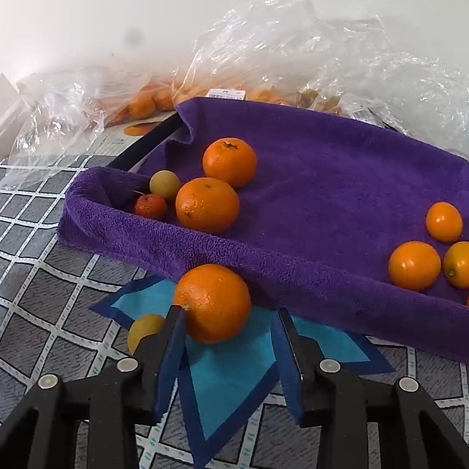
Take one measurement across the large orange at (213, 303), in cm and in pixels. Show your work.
Physical span ≈ 3.7 cm
Edge pixels: (195, 268), (232, 338)
Span in the image = √((232 − 195)² + (338 − 268)²) = 79 px
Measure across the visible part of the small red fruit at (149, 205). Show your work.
Physical span ≈ 2.4 cm
Edge pixels: (134, 202), (167, 210)
Span in the image = √((167 − 134)² + (210 − 202)²) = 34 px
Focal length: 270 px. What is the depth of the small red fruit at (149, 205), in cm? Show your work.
Depth = focal length × physical span ÷ span in the image = 270 × 2.4 ÷ 34 = 19.1 cm
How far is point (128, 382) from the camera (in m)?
0.069
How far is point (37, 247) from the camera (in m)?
0.176
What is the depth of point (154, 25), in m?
0.326
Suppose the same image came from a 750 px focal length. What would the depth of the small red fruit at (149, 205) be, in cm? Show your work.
Depth = focal length × physical span ÷ span in the image = 750 × 2.4 ÷ 34 = 52.9 cm
